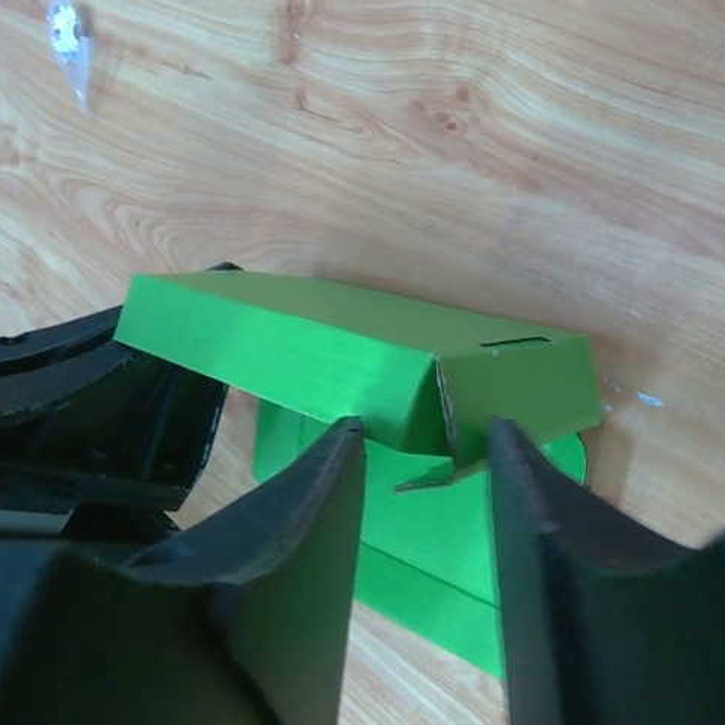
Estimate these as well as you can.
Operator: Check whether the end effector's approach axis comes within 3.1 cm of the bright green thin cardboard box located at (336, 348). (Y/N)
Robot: Y.
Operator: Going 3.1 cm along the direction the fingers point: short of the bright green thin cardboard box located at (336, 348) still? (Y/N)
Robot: N.
